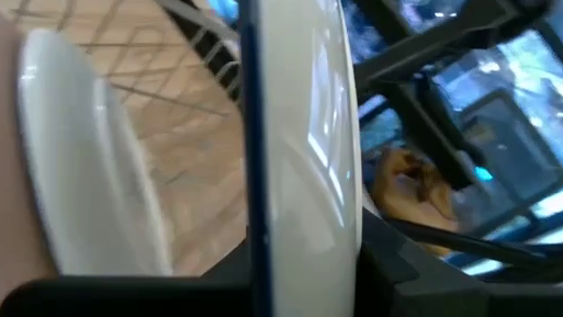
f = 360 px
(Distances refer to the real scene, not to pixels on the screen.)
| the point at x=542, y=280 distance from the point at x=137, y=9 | 68.7 cm. |
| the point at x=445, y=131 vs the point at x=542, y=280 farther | The point at x=445, y=131. |
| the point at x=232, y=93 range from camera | 58.8 cm. |
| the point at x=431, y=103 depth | 83.7 cm. |
